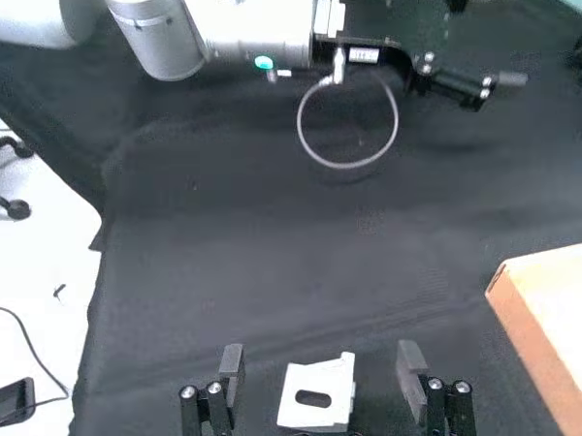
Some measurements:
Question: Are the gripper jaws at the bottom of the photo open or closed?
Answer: Open

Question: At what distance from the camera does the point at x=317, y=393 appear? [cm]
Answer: 21.5 centimetres

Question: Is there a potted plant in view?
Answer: No

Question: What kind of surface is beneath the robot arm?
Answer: A table covered in black cloth

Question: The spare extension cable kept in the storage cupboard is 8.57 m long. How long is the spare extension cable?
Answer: 8.57 m

